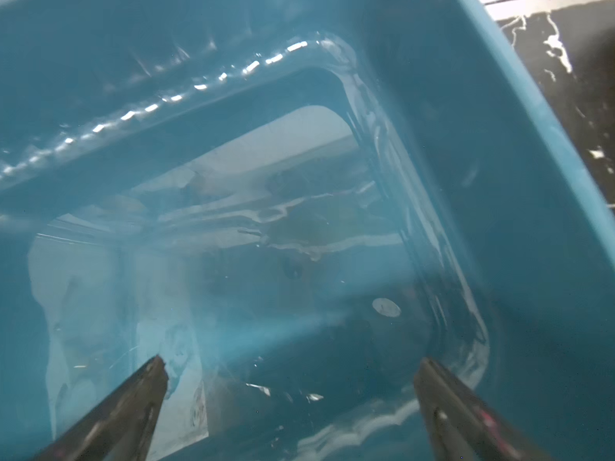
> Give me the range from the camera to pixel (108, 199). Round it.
Pixel (108, 199) sits about 16 cm away.
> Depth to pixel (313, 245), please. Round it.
I'd say 15 cm.
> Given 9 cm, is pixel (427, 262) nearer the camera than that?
No
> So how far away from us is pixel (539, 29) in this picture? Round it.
Close to 18 cm.
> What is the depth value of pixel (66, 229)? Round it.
Roughly 16 cm from the viewpoint.
